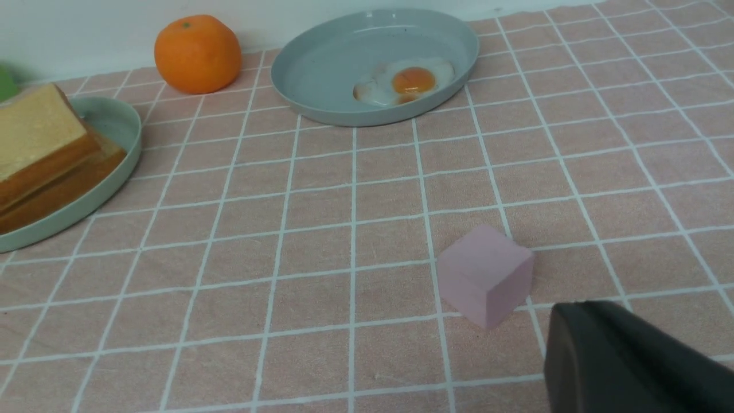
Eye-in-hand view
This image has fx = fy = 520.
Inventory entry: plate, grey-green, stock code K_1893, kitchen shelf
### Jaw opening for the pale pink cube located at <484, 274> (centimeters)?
4.9cm

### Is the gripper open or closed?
I can't tell, because only a dark part at the lower right edge is in view.

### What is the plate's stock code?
K_1893

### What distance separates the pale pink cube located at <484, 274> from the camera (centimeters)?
25.1cm

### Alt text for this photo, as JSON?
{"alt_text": "A tiled surface with a pink cube, an orange fruit, a plate with a fried egg and a plate with slices of bread."}

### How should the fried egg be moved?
Carry it on its plate, keeping it level so the egg doesn't slide off.

